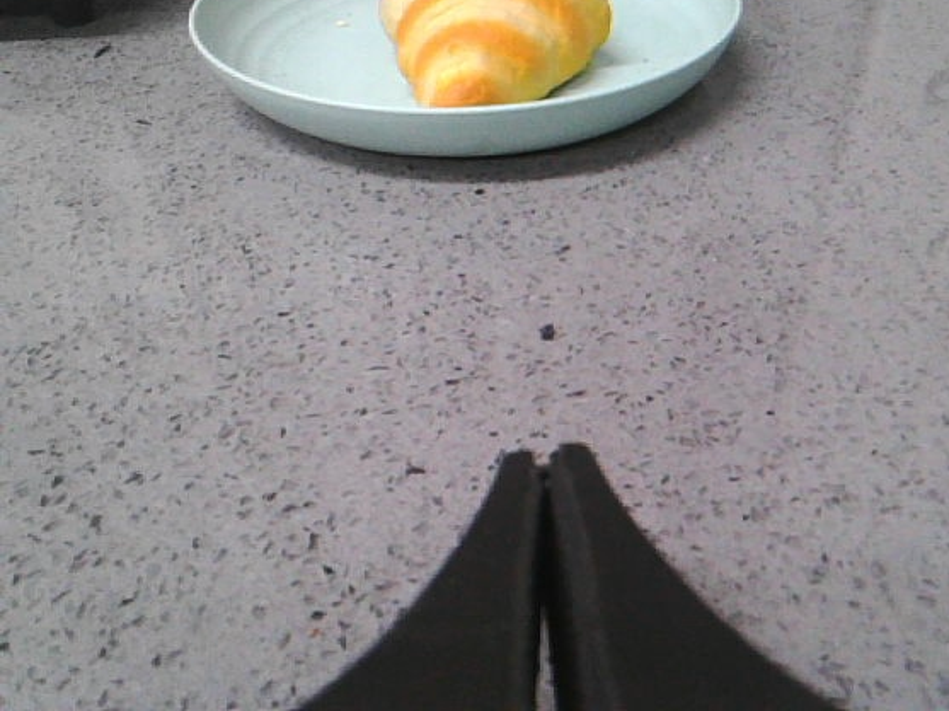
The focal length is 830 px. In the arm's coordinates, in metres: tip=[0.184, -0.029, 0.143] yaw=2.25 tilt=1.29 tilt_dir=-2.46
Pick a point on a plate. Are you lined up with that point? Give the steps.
Plate: at (285, 24)
Where the gripper would land if lowered straight down: (566, 653)
Error right in the image ≈ -0.105 m
Error up in the image ≈ 0.270 m
Image right, in the arm's axes = (cos(yaw), sin(yaw)) = (cos(2.25), sin(2.25)) = (-0.628, 0.778)
Image up, in the arm's axes = (-sin(yaw), cos(yaw)) = (-0.778, -0.628)
Move = error right · image right + error up · image up = -0.105 · (-0.628, 0.778) + 0.270 · (-0.778, -0.628) = (-0.144, -0.251) m
Goal = tip + move = (0.184, -0.029) + (-0.144, -0.251) = (0.040, -0.280) m
Distance to move = √((-0.144)² + (-0.251)²) = 0.289 m
Lined up (within 0.02 m)? 0.289 ≥ 0.02, so no
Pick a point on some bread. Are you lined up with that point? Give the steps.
Bread: at (494, 12)
Where the gripper would land if lowered straight down: (566, 653)
Error right in the image ≈ -0.014 m
Error up in the image ≈ 0.200 m
Image right, in the arm's axes = (cos(yaw), sin(yaw)) = (cos(2.25), sin(2.25)) = (-0.628, 0.778)
Image up, in the arm's axes = (-sin(yaw), cos(yaw)) = (-0.778, -0.628)
Move = error right · image right + error up · image up = -0.014 · (-0.628, 0.778) + 0.200 · (-0.778, -0.628) = (-0.147, -0.136) m
Goal = tip + move = (0.184, -0.029) + (-0.147, -0.136) = (0.037, -0.165) m
Distance to move = √((-0.147)² + (-0.136)²) = 0.200 m
Lined up (within 0.02 m)? 0.200 ≥ 0.02, so no
